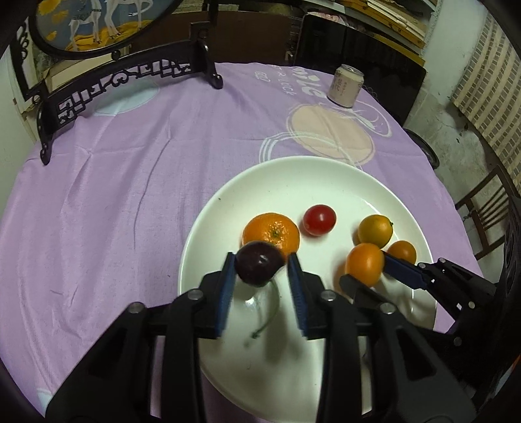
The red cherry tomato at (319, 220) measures 3.0 cm across.
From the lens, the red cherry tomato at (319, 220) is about 16.9 cm away.
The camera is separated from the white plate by 11.4 cm.
